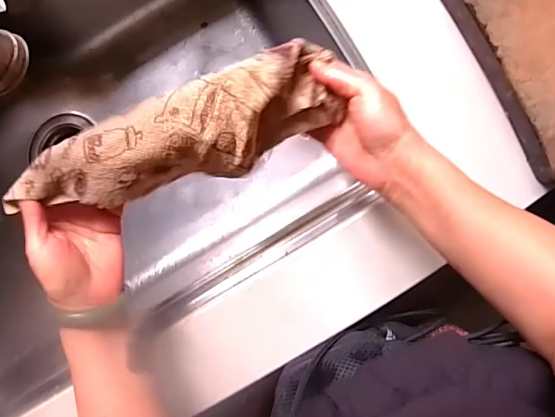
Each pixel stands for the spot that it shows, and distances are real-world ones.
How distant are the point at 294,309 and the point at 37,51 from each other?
481 millimetres

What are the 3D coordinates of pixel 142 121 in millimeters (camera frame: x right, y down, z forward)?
(-95, -63, 334)

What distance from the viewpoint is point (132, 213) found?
65.3cm

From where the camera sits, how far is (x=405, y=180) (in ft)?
1.16

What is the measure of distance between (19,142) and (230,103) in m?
0.46

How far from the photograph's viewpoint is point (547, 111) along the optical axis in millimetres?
430

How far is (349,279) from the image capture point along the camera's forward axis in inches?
18.16

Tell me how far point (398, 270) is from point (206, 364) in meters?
0.20

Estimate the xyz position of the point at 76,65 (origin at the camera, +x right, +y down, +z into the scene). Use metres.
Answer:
(-0.290, -0.214, 0.646)

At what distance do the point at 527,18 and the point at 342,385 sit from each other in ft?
1.31

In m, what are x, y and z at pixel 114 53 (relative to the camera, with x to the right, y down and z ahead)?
(-0.240, -0.235, 0.672)

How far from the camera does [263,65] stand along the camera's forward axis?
34.3cm

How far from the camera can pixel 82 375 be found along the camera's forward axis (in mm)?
333

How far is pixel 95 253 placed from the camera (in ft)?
1.17

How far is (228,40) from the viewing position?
65.2cm

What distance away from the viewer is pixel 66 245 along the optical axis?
334 millimetres
